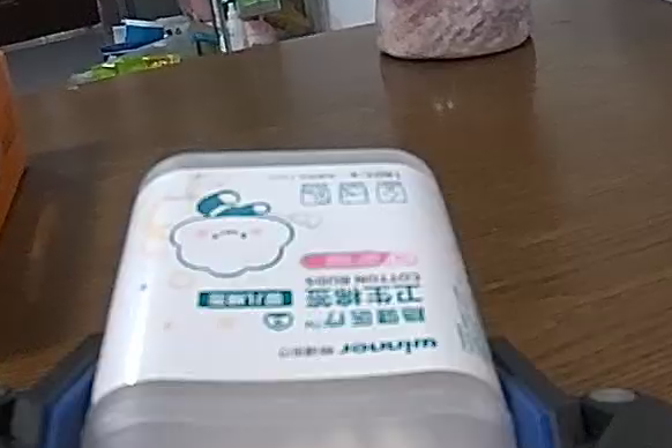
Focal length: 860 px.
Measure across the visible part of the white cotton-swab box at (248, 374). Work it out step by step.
True size ≈ 5.4 cm
Edges: (96, 378), (493, 369)
Apparent size = √((493 - 96)² + (378 - 369)²) = 397 px
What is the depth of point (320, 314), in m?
0.121
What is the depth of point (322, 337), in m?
0.117
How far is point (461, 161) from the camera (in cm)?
40.9
